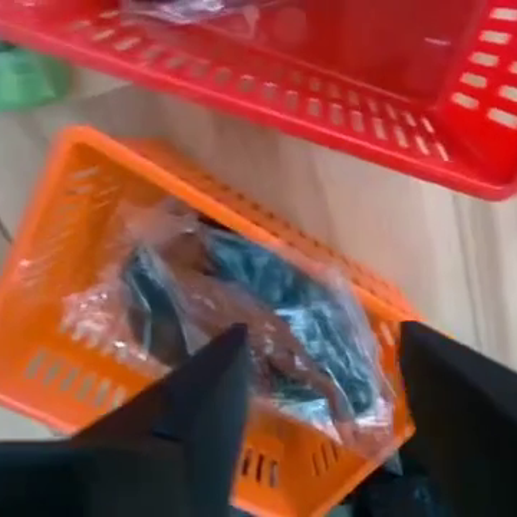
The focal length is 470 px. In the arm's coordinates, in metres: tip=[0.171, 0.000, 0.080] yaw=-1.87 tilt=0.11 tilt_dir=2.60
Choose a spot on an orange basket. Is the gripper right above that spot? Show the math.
Orange basket: pixel (35, 371)
Spot straight below the gripper: (325, 270)
Gap right in the picture: about -0.103 m
Gap up in the picture: about -0.045 m
Picture right, in the arm's axes = (cos(yaw), sin(yaw)) = (cos(-1.87), sin(-1.87)) = (-0.295, -0.956)
Picture up, in the arm's axes = (-sin(yaw), cos(yaw)) = (0.956, -0.295)
Move = gap right * picture right + gap up * picture up = -0.103 * (-0.295, -0.956) + (-0.045) * (0.956, -0.295) = (-0.013, 0.112) m
Target = tip + move = (0.171, 0.000) + (-0.013, 0.112) = (0.158, 0.112) m
Length of the move = sqrt((-0.013)^2 + 0.112^2) = 0.113 m
Lined up (within 0.02 m)? 0.113 >= 0.02, so no
